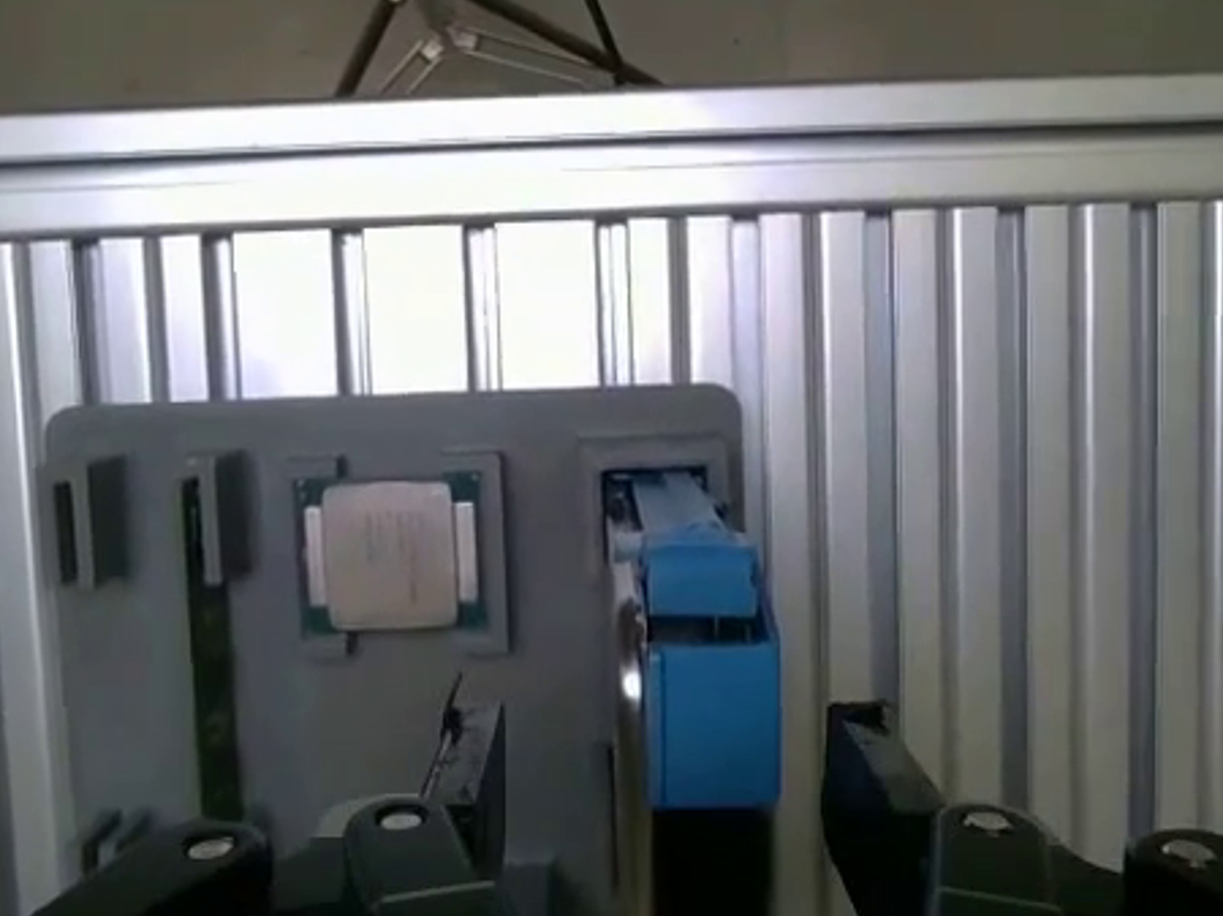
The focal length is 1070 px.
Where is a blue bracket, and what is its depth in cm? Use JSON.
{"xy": [710, 694], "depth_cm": 16.5}
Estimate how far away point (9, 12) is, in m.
1.098
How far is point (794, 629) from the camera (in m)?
0.325
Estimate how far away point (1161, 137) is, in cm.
31.9
